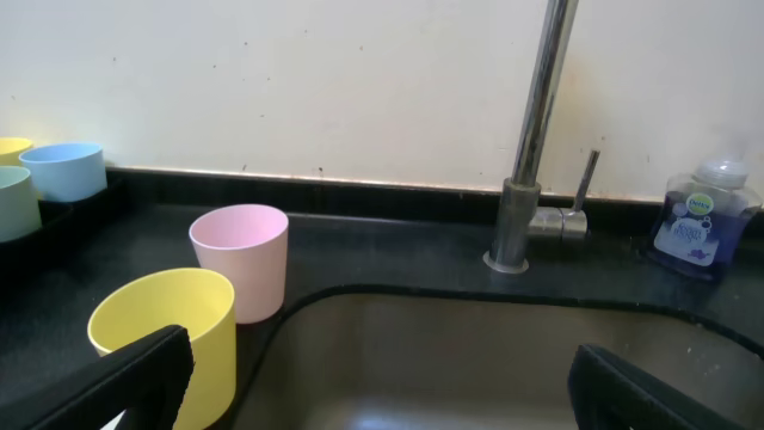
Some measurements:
Where's the yellow cup at (182,296) relative to the claw, left or right?
Left
How far laterally do the gripper fingers have to travel to be aligned with the soap bottle at (709,209)?
Right by 32.8 centimeters
What's the remaining forward stroke to the yellow cup at (182,296)?
13.5 centimeters
How far away is the pink cup at (240,233) from the hand's fingertips?
27.2 centimeters
Tool tip moves 70 centimeters along its heading. Still short of the soap bottle at (709,209) afterwards?
No
